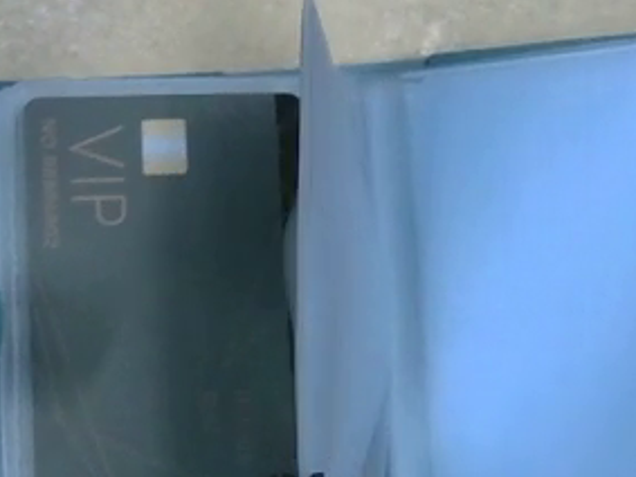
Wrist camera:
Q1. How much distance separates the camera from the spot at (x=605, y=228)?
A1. 7.6 in

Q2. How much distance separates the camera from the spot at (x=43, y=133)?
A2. 7.5 in

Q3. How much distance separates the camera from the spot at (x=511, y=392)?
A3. 7.5 in

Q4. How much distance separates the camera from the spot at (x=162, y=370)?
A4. 7.3 in

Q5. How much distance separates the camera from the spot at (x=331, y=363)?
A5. 6.1 in

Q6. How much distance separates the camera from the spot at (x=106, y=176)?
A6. 7.5 in

